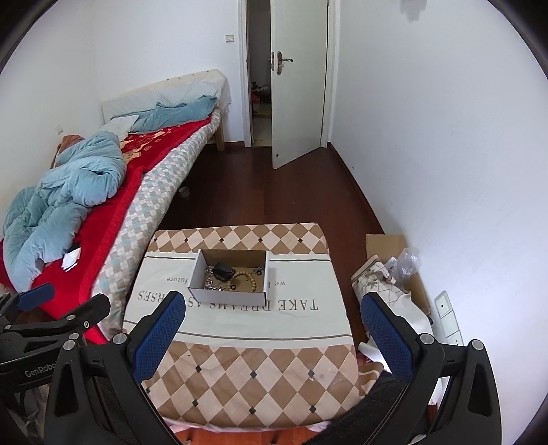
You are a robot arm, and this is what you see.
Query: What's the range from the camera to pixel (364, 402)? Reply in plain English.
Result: The depth is 11 in.
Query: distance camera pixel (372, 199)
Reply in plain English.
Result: I'd estimate 52 in.
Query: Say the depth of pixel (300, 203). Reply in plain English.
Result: That's 59 in.
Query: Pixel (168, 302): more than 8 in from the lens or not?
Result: No
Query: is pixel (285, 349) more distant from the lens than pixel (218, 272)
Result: No
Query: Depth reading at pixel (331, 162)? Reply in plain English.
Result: Somewhere near 79 in.
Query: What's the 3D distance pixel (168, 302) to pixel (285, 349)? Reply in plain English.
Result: 16 in or so.
